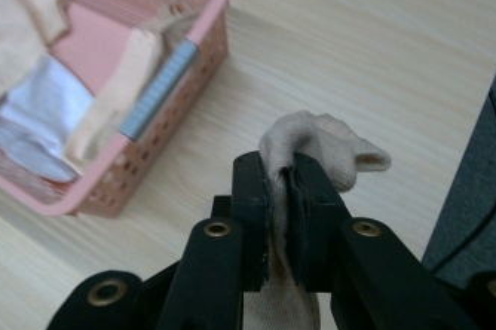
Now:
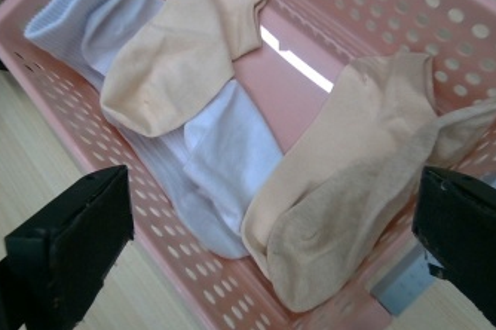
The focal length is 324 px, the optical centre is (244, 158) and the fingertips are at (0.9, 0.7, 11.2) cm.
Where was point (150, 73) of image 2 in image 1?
out of view
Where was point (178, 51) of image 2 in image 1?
out of view
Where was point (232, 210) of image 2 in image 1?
[52, 140]
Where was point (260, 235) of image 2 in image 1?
[79, 154]
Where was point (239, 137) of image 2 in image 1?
[56, 92]
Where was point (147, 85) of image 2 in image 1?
out of view
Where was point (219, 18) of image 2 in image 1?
[28, 13]
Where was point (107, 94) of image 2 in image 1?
out of view
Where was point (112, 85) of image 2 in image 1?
out of view
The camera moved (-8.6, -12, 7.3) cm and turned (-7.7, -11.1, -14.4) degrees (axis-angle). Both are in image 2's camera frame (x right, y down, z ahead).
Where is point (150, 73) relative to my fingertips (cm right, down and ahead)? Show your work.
Match in image 1: out of view, so can't triangulate
Depth by eye: about 25.2 cm
Right of the camera = (x - centre x) * depth / focal length = (150 - 244) * 25.2 / 324 = -7.3 cm
Down from the camera = (y - centre y) * depth / focal length = (73 - 158) * 25.2 / 324 = -6.6 cm
From the fingertips = (right, down, depth) - fingertips = (-7.3, -6.6, 25.2) - (0.9, 0.7, 11.2) = (-8.2, -7.3, 14.0) cm
Would closing now pinch that exact spot? no
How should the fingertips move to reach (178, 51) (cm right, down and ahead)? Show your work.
Match in image 1: out of view, so can't triangulate
Depth by eye: about 25.2 cm
Right of the camera = (x - centre x) * depth / focal length = (178 - 244) * 25.2 / 324 = -5.1 cm
Down from the camera = (y - centre y) * depth / focal length = (51 - 158) * 25.2 / 324 = -8.3 cm
From the fingertips = (right, down, depth) - fingertips = (-5.1, -8.3, 25.2) - (0.9, 0.7, 11.2) = (-6.0, -9.0, 14.0) cm
Would closing now pinch that exact spot? no
